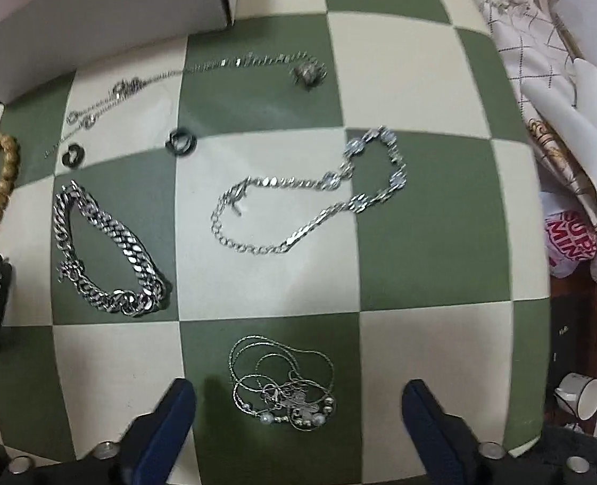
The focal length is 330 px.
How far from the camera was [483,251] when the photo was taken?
13.3 cm

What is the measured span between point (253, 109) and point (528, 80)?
0.531 m

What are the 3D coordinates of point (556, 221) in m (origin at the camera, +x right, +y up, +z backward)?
(0.429, 0.057, -0.425)

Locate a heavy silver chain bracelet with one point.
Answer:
(108, 250)

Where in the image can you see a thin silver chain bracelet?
(308, 191)

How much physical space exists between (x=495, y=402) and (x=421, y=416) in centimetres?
7.3

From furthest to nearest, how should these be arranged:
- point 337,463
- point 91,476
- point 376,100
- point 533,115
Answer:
point 533,115
point 376,100
point 337,463
point 91,476

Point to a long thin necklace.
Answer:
(238, 63)

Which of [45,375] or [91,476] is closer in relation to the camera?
[91,476]

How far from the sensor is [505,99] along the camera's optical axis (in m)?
0.144

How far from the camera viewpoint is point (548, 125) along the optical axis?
38.2 cm

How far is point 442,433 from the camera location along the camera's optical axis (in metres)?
0.071

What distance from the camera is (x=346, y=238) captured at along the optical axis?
0.134 meters

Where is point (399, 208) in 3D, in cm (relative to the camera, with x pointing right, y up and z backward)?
(4.3, 1.5, -13.6)

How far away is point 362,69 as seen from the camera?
0.477 ft

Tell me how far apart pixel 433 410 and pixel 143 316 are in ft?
0.397

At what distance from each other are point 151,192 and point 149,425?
10.0 centimetres

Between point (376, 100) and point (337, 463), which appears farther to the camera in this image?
point (376, 100)

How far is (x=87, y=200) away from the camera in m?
0.138

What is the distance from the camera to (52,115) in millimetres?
147
